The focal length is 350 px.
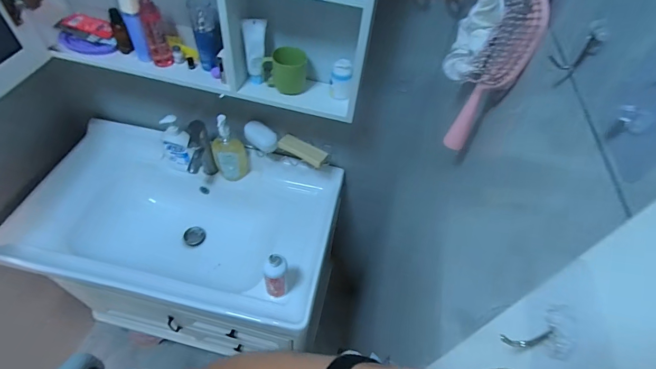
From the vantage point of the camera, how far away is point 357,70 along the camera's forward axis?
686 millimetres

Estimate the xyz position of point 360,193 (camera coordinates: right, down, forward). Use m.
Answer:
(0.132, 0.037, 1.413)

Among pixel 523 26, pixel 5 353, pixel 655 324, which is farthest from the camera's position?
pixel 5 353

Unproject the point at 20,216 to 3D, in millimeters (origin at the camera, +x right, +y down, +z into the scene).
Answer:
(-864, 90, 979)

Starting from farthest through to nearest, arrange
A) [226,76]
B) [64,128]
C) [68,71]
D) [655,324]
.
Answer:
1. [64,128]
2. [68,71]
3. [226,76]
4. [655,324]

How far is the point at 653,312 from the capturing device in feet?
0.410

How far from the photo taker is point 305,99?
81.0 centimetres

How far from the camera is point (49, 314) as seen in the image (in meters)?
1.385

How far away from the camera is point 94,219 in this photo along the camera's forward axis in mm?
1061

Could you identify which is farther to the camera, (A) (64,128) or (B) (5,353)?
(B) (5,353)

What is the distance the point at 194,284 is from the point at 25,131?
64.1cm

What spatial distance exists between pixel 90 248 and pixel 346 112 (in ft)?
2.904

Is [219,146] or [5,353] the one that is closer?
[219,146]

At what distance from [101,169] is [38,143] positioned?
182 millimetres

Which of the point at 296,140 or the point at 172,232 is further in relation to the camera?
the point at 172,232

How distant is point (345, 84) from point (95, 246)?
2.936 ft

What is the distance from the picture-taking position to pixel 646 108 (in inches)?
6.33

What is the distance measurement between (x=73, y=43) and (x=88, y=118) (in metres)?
0.428

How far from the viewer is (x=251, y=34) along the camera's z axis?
743mm

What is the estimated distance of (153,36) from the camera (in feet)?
2.561

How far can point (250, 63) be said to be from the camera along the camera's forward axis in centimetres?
78.7

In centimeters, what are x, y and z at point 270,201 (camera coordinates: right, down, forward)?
(-18.7, 5.4, 112.6)

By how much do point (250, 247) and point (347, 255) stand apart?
532mm
